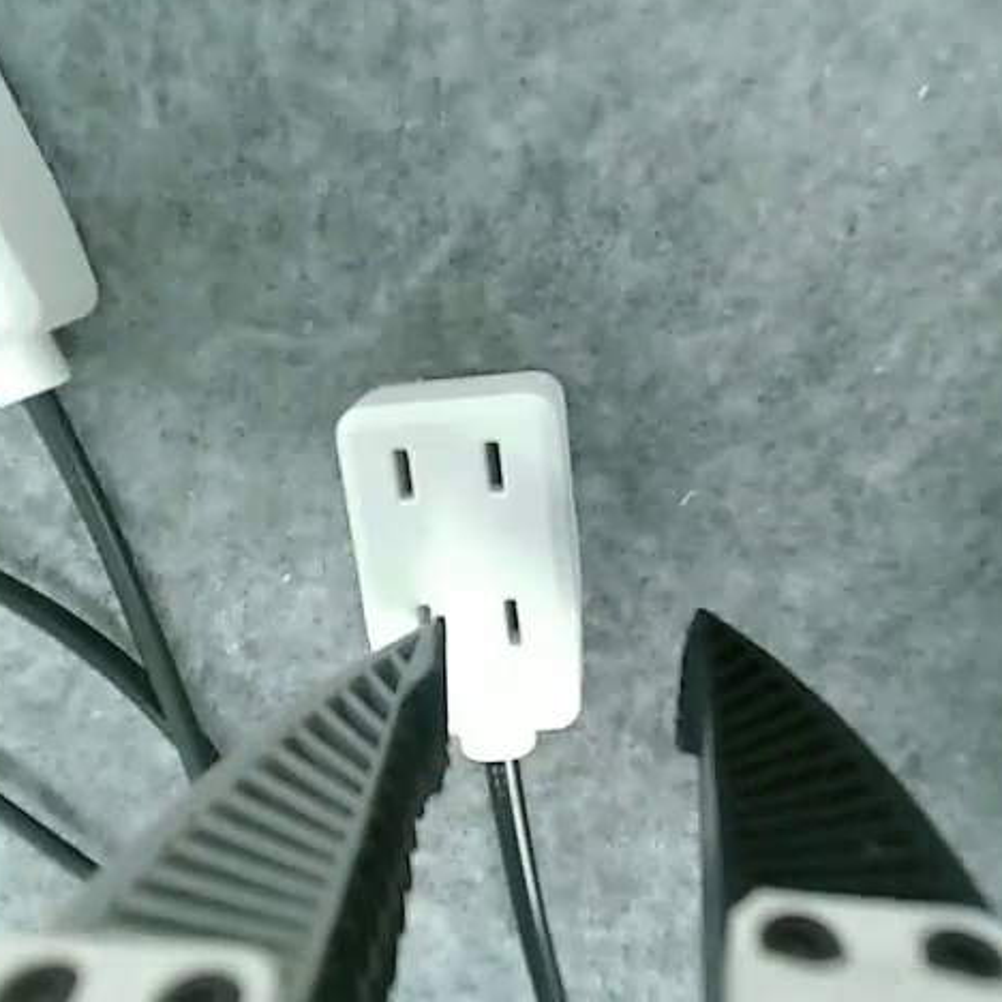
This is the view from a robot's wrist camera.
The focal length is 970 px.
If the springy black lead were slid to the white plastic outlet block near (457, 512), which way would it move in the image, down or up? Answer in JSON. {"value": "up"}
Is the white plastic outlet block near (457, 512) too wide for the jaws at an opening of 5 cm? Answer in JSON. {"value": false}
